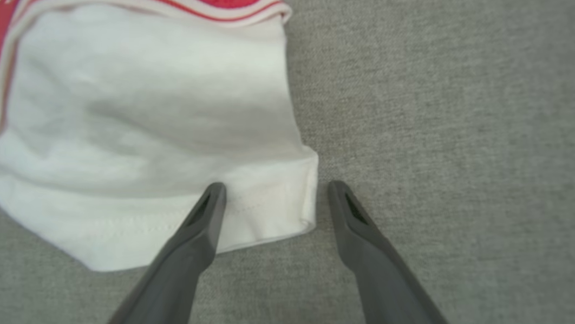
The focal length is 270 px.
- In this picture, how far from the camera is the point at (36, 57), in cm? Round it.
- 7 cm
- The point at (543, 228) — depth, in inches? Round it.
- 3 in
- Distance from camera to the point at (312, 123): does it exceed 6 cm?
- yes
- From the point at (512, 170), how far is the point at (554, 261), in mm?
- 30 mm
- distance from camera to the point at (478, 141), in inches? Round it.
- 4 in
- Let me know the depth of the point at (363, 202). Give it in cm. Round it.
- 9 cm
